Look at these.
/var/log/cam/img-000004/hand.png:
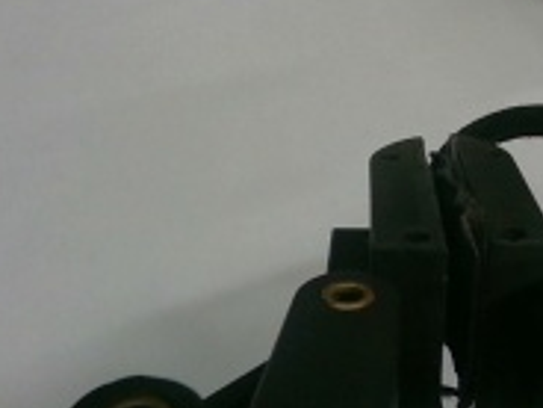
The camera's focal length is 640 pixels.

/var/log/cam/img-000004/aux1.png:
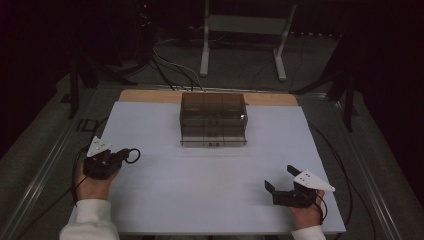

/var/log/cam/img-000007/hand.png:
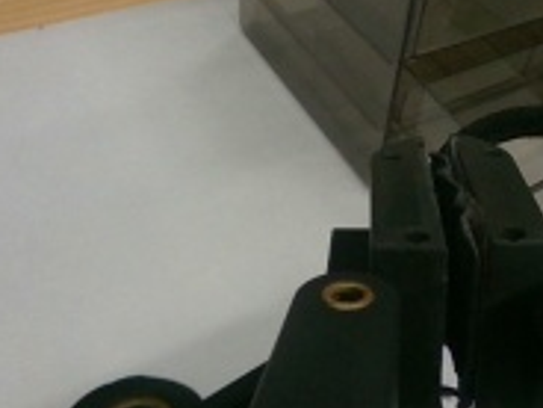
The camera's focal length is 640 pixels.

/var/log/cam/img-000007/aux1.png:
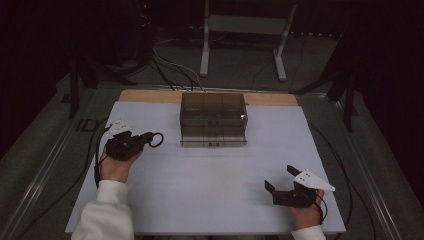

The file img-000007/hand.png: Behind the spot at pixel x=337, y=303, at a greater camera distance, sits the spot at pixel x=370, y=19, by 0.161m.
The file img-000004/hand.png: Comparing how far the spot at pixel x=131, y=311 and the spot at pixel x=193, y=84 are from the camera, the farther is the spot at pixel x=193, y=84.
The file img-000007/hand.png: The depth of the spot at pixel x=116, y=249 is 0.267m.
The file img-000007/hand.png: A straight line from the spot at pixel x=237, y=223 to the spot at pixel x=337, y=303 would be 0.204m long.
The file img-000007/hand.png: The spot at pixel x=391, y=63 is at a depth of 0.231m.
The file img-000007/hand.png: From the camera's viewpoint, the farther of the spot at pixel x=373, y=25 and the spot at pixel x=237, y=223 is the spot at pixel x=237, y=223.
